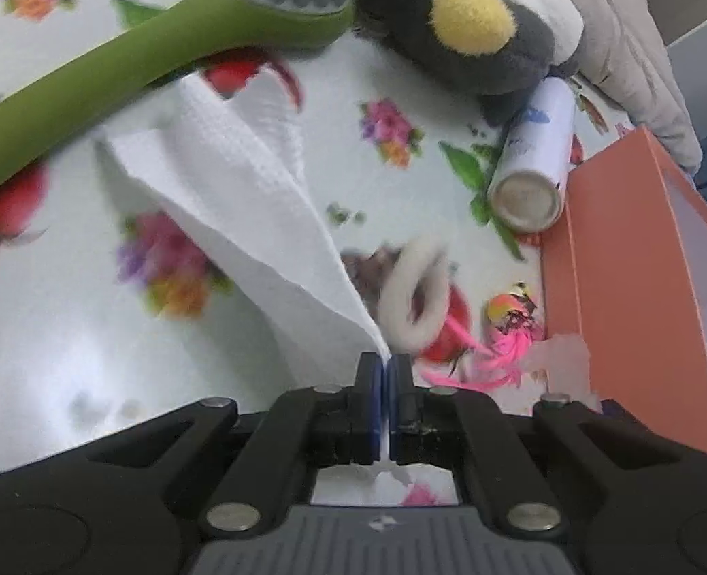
the white paper towel seen at column 243, row 201 distance to camera (inches):
7
camera distance the pink feathered toy seen at column 505, row 334 minus the green massage brush seen at column 67, row 71 (inches):
6
point column 426, row 58 camera distance (inches):
14
point column 118, row 97 range from camera (inches):
8
range to point column 280, row 236 (inches):
7
lens-to-point column 426, row 23 distance (inches):
13
camera range to point column 308, row 236 (inches):
7
dist the white paper towel seen at column 243, row 201 to the pink feathered toy seen at column 505, row 334 (inches):
9
